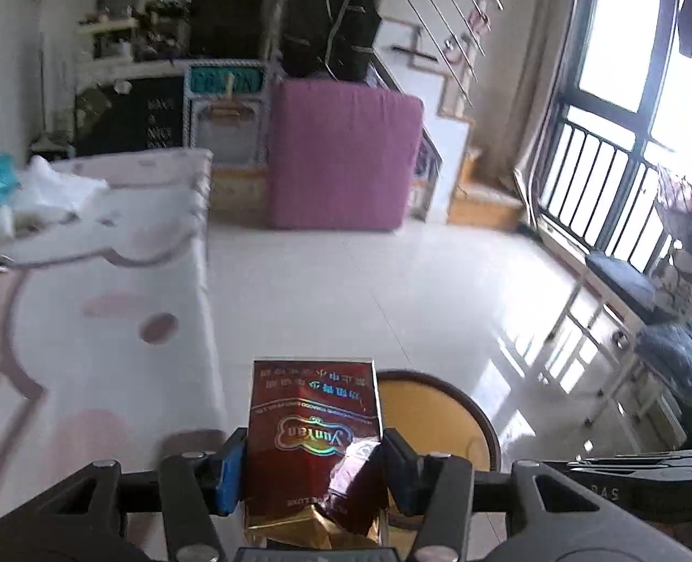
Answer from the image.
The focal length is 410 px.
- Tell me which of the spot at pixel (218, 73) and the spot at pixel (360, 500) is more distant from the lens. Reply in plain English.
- Comparing how far the spot at pixel (218, 73) and the spot at pixel (360, 500) are from the camera, the farther is the spot at pixel (218, 73).
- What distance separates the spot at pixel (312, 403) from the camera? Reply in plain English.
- The distance from the camera to the spot at pixel (312, 403) is 0.13 meters.
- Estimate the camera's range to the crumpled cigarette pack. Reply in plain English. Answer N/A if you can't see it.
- The camera's distance to the crumpled cigarette pack comes out to 0.12 meters.
